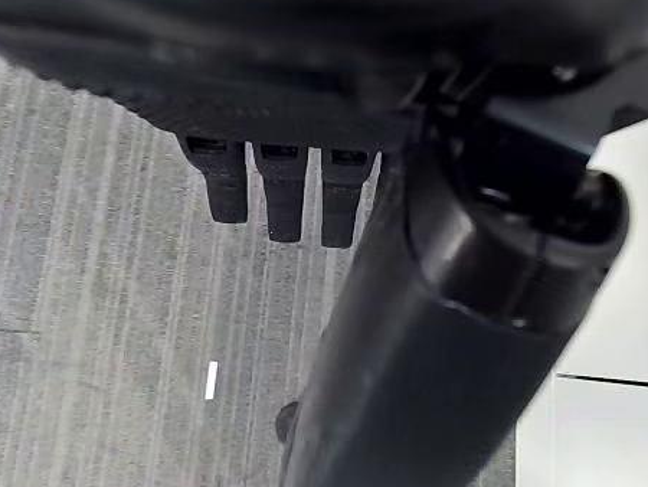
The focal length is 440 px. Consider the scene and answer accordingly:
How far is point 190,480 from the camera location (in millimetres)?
584

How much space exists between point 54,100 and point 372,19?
0.744m

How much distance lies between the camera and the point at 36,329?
60.8 cm

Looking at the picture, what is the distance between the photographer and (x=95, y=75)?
0.182ft

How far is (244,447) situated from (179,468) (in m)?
0.086

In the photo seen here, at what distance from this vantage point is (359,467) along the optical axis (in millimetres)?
71

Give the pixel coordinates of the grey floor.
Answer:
[49, 262]

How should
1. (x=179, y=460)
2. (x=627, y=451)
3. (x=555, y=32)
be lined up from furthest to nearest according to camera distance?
(x=179, y=460)
(x=627, y=451)
(x=555, y=32)

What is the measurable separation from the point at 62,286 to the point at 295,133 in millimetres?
646

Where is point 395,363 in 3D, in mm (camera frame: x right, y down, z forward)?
(9, 16, 57)

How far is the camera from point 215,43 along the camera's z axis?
4.8 cm

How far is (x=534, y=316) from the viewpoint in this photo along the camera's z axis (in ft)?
0.162

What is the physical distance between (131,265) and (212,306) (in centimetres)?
12.3

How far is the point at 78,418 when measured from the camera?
594 mm

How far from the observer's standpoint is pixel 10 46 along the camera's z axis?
0.174ft

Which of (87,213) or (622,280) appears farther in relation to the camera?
(87,213)

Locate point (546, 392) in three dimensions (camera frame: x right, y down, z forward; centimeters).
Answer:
(28.3, 19.0, 53.3)

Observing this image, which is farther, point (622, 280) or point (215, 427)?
point (215, 427)
